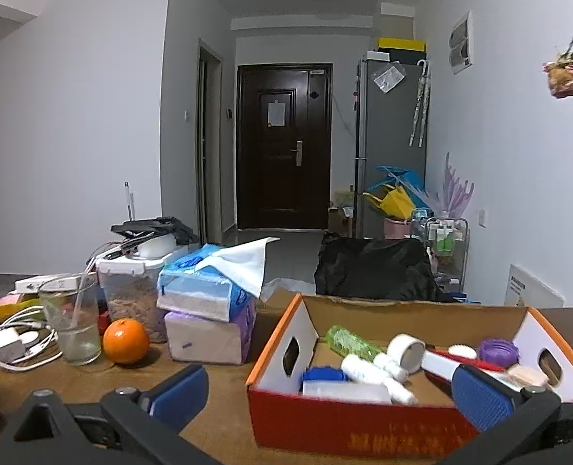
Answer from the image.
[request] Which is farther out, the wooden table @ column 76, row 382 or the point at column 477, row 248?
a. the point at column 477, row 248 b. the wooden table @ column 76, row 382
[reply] a
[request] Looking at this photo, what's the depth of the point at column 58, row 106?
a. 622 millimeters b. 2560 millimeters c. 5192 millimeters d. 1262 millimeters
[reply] b
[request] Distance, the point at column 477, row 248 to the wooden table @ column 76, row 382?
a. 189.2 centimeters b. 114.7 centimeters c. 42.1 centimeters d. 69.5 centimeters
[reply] a
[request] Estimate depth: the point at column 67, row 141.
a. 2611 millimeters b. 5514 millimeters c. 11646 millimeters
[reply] a
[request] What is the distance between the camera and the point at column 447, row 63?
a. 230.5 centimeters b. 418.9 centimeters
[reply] a
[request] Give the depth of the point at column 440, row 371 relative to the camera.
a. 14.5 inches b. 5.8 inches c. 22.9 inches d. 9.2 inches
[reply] a
